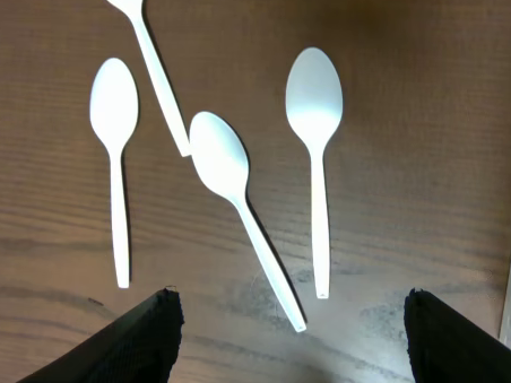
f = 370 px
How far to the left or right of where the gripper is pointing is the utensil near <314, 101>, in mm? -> Estimate: 18 millimetres right.
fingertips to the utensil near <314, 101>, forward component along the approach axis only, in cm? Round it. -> Roughly 17 centimetres ahead of the tips.
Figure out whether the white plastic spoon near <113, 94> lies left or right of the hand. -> My answer: left.
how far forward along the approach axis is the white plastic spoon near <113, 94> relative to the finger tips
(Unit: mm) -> About 191 millimetres along the axis.
